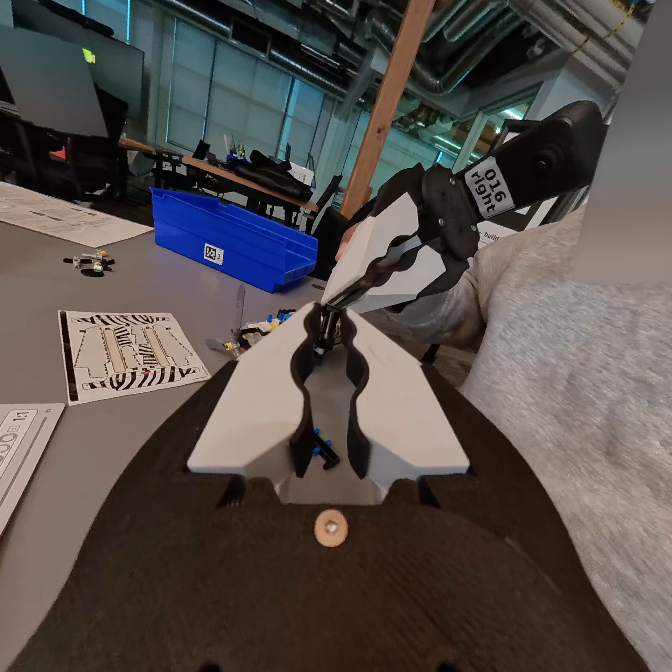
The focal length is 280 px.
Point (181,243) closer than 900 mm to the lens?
Yes

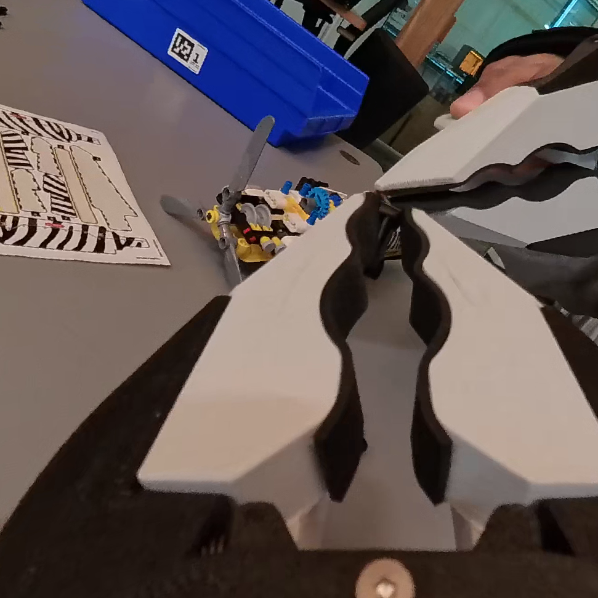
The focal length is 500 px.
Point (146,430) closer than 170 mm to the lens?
Yes

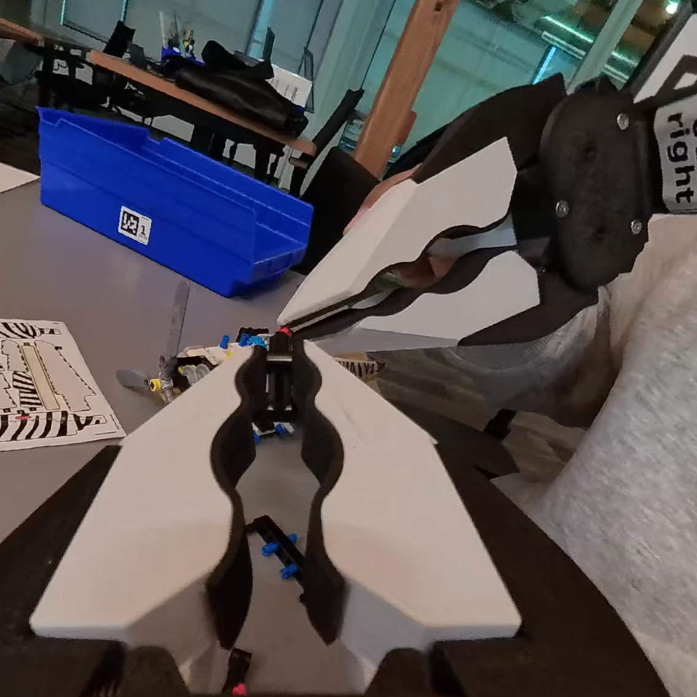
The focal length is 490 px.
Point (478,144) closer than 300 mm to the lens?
Yes

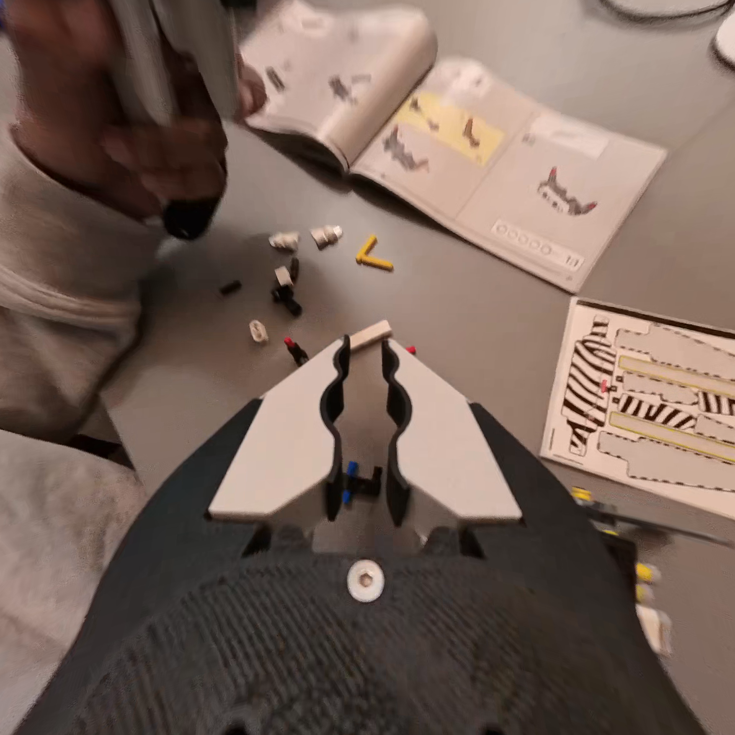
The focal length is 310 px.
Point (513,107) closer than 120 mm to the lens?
No

